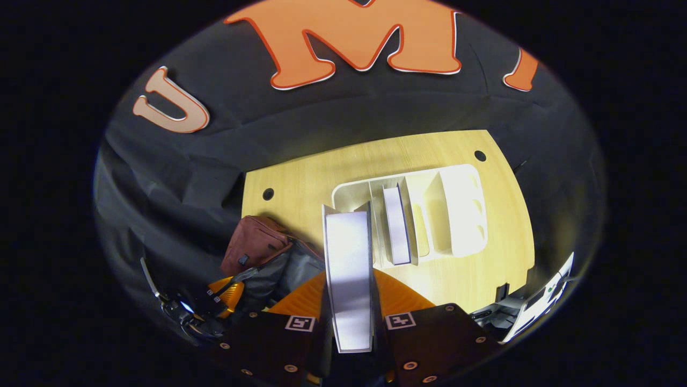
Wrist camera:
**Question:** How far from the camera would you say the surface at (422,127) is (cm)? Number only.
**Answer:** 50

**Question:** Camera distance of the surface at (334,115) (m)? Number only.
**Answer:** 0.38

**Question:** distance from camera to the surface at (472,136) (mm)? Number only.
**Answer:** 532

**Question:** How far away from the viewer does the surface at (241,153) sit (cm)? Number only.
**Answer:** 49

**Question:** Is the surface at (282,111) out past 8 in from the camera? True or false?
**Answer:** True

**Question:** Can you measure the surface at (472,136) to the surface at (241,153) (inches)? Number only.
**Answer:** 35

